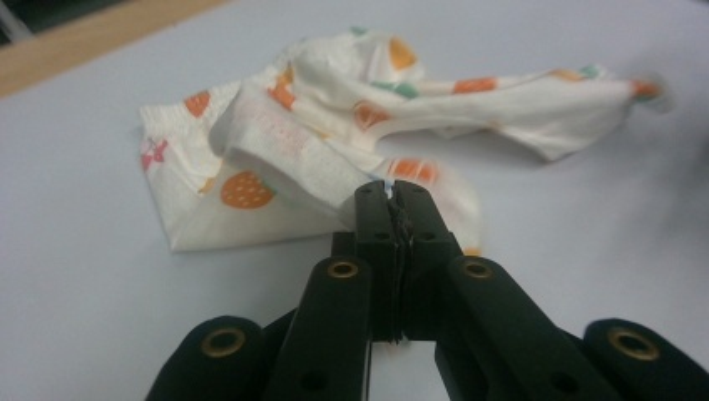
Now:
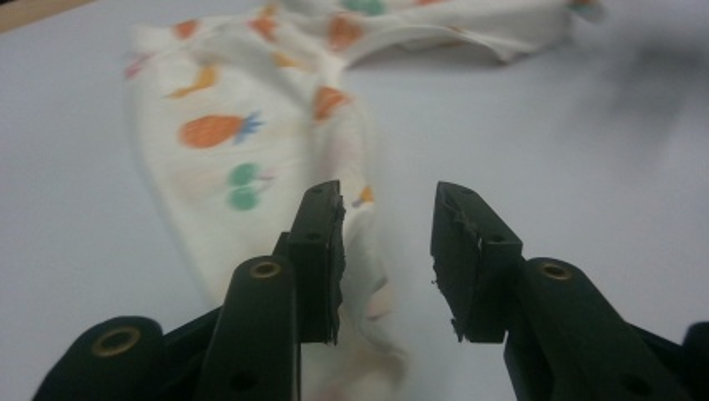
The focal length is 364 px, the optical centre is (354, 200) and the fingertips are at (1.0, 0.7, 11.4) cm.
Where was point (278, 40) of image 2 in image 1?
[300, 114]
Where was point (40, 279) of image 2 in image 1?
out of view
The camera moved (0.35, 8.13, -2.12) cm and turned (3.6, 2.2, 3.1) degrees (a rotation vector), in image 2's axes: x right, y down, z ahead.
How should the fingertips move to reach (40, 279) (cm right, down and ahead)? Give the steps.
In image 1: out of view, so can't triangulate
Depth by eye ≈ 15.0 cm
Right of the camera ≈ -13.1 cm
Down from the camera ≈ 3.3 cm
Offset = (right, down, depth) - fingertips = (-13.1, 3.3, 15.0) - (1.0, 0.7, 11.4) = (-14.1, 2.6, 3.6) cm
Between the fingers? no
